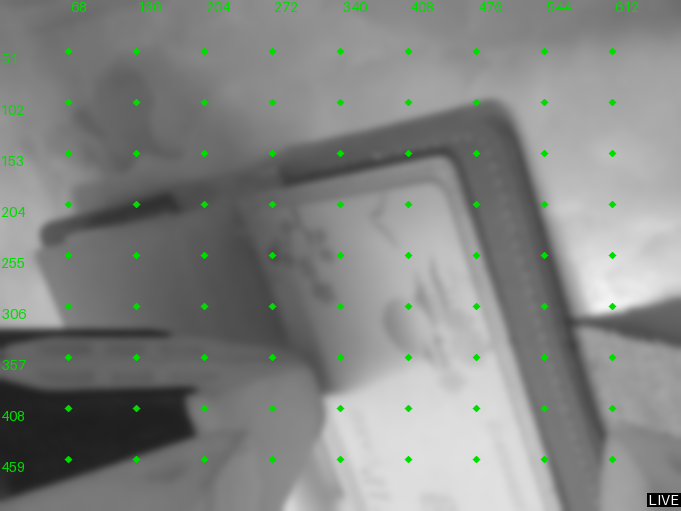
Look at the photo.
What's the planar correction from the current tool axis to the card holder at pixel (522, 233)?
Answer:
Move 0.6 inches to the right and 0.1 inches up to align with the card holder at pixel (522, 233).
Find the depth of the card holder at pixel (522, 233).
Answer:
Somewhere near 5.4 inches.
